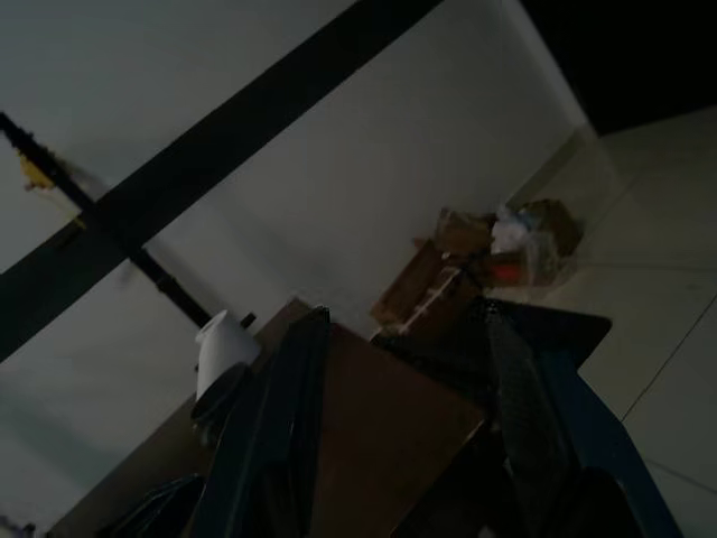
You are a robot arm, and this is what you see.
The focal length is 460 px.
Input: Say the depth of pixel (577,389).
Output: That's 0.078 m.
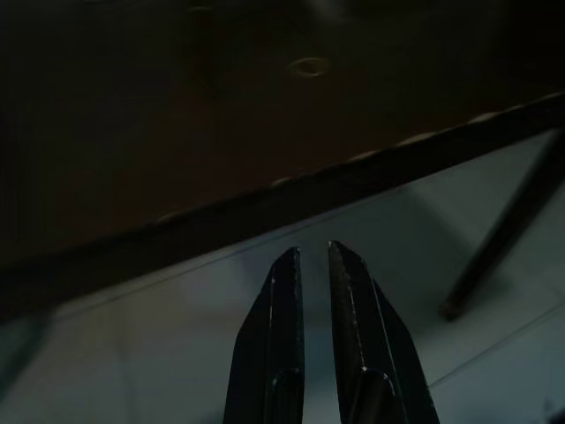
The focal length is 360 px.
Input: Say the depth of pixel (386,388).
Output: That's 0.066 m.
